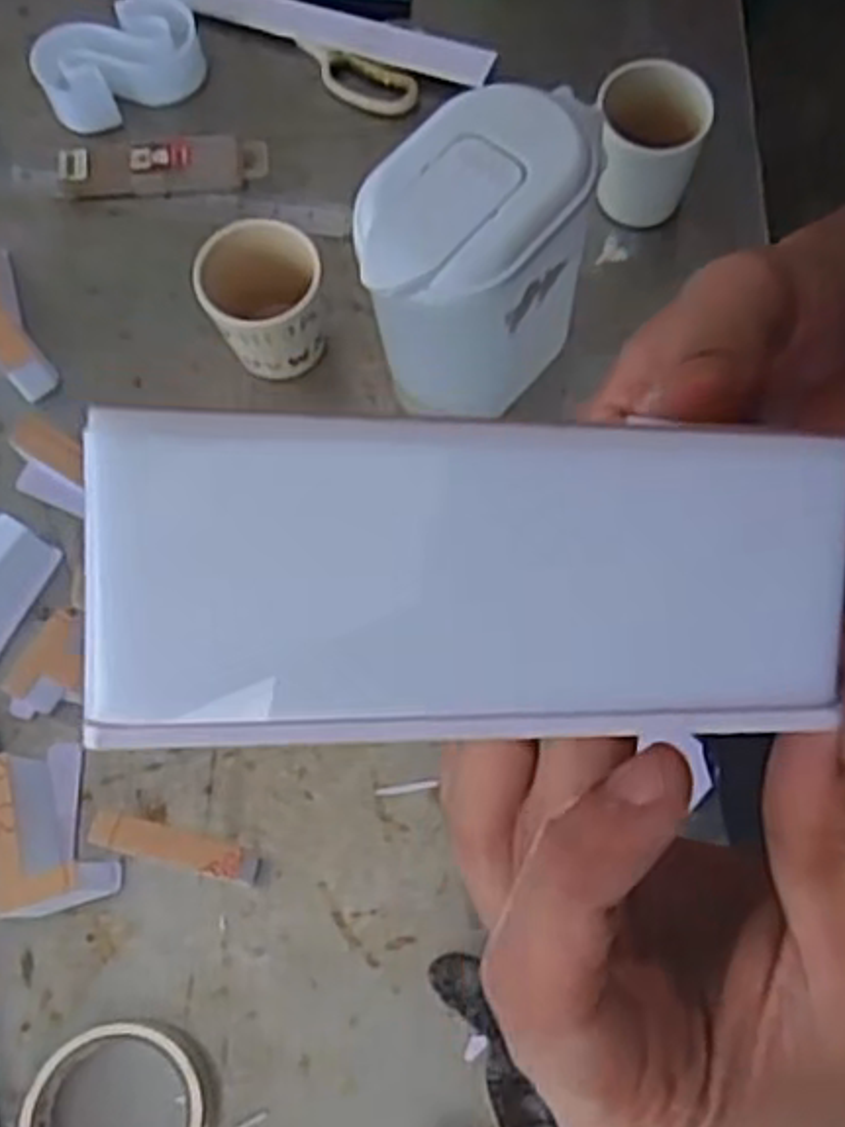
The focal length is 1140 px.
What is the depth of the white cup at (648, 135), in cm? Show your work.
Edge pixels: (655, 58), (655, 229)
Real size ≈ 11.5 cm
Apparent size = 229 - 58 = 171 px
Depth = focal length · real size / apparent size = 1140 · 11.5 / 171 = 76.7 cm
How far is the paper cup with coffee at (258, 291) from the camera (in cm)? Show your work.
Edge pixels: (258, 218), (258, 380)
Real size ≈ 10.2 cm
Apparent size = 380 - 218 = 162 px
Depth = focal length · real size / apparent size = 1140 · 10.2 / 162 = 71.8 cm
